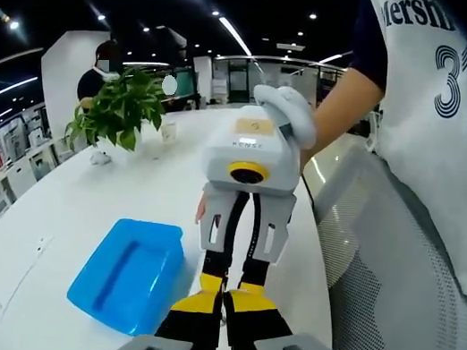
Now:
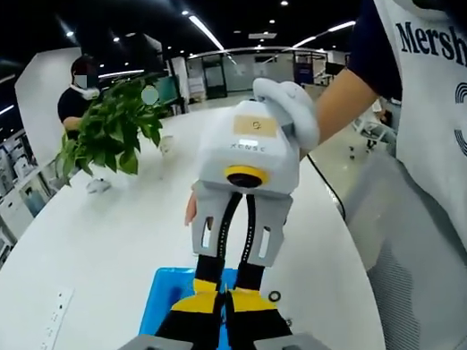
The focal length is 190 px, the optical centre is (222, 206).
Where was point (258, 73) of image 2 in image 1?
[282, 84]
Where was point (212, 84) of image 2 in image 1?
[235, 88]
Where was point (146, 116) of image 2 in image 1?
[150, 100]
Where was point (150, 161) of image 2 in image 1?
[152, 144]
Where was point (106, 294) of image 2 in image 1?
[78, 242]
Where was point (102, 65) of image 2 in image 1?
[130, 53]
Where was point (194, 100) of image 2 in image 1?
[215, 101]
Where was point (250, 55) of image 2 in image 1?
[276, 65]
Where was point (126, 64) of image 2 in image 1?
[153, 55]
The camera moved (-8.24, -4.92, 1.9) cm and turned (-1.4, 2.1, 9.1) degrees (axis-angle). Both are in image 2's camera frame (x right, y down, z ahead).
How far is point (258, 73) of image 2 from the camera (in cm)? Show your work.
Match in image 1: (282, 84)
Lens distortion: too large to triangulate
Estimated depth ≈ 489.4 cm
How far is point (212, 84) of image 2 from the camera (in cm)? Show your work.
Match in image 1: (235, 88)
Lens distortion: too large to triangulate
Estimated depth ≈ 543.2 cm
